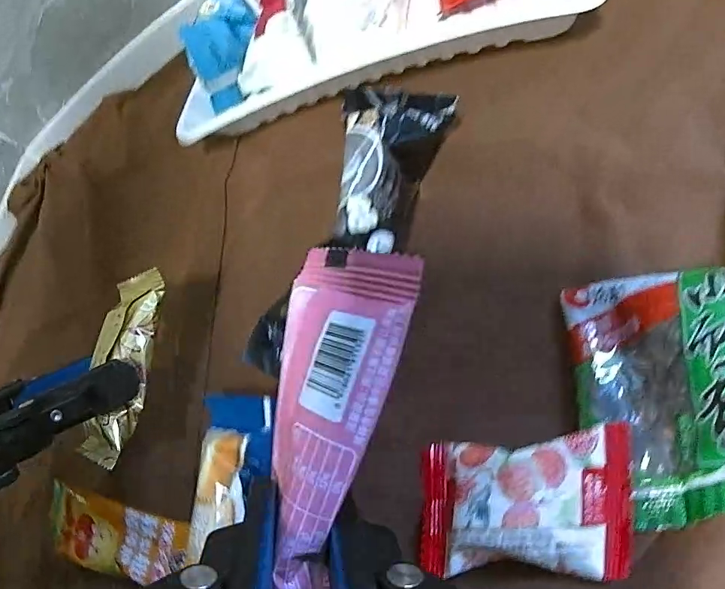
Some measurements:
Let me know the depth of the red-and-white strawberry packet at (528, 501). Answer in cm.
Approx. 11.9 cm
How far does the long pink snack packet at (340, 392) lie from the point of view of this shot (cm)?
Approx. 9.4 cm
Tell me how far into the scene the green seaweed packet at (663, 392) sits, measured from the camera. Answer in cm.
Approx. 11.6 cm
How far from the camera would you say point (146, 56) is (cm)?
Approx. 41.3 cm
